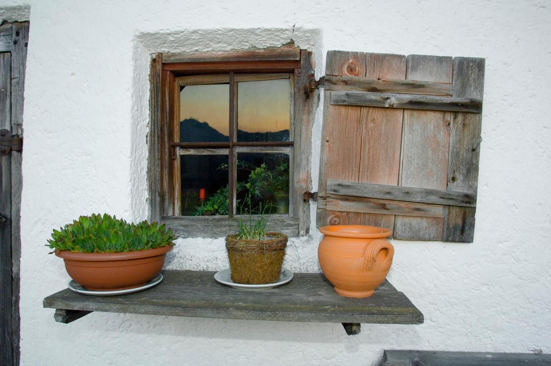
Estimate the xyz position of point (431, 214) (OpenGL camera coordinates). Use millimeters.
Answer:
(670, -136, -1415)

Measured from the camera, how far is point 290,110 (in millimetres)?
1657

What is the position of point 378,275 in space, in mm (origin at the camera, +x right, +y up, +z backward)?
(366, -328, -1171)

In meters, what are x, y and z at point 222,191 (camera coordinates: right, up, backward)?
(-0.28, -0.05, -1.71)

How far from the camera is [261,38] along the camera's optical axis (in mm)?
1523

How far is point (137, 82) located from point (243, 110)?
0.52 meters

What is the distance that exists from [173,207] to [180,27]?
865 mm

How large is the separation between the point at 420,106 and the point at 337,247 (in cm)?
71

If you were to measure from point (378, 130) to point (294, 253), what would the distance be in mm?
662

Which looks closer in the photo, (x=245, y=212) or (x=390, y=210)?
(x=390, y=210)

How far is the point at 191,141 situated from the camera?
5.66ft

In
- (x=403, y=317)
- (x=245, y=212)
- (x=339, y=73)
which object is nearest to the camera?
(x=403, y=317)

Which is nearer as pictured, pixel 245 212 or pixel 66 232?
pixel 66 232

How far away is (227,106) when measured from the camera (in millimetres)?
1714

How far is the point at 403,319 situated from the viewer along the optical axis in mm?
1099

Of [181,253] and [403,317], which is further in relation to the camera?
[181,253]

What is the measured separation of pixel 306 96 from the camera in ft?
5.07

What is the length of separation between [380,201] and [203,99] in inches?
40.7

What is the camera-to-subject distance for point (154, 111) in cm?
161

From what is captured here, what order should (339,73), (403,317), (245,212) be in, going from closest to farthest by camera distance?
(403,317) → (339,73) → (245,212)

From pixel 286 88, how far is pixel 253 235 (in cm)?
79

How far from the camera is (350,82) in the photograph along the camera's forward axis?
1.40 meters

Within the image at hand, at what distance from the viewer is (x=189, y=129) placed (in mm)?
1742
